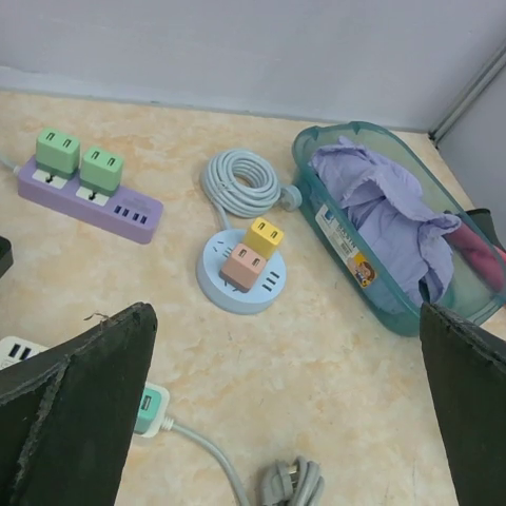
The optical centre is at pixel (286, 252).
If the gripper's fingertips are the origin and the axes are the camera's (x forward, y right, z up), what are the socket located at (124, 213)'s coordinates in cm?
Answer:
38.4, -18.9, 6.6
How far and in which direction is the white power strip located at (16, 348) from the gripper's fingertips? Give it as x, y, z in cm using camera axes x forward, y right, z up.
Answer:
25.2, -23.9, -6.5
